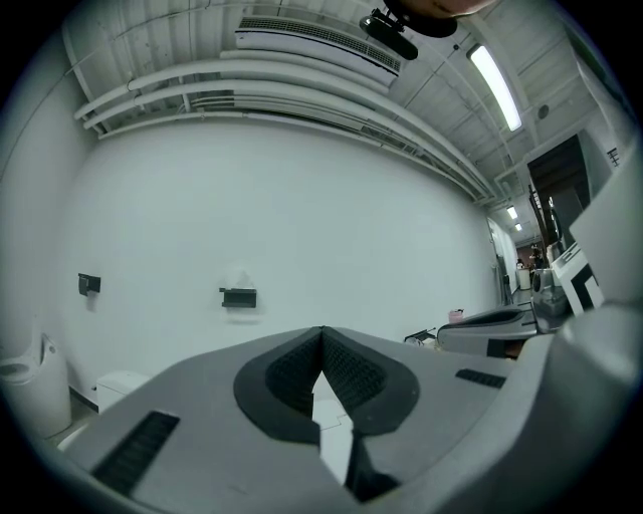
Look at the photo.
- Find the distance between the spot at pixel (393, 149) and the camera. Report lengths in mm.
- The depth is 1392 millimeters.
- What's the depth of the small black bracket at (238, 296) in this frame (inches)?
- Close to 28.5 inches.
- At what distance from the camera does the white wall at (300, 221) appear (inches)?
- Close to 37.4 inches.
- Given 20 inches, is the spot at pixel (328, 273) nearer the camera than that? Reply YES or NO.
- NO
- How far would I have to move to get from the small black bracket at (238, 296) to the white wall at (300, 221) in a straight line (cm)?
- Roughly 57.7 centimeters in a straight line.
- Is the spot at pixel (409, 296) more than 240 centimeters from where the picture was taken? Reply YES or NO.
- NO
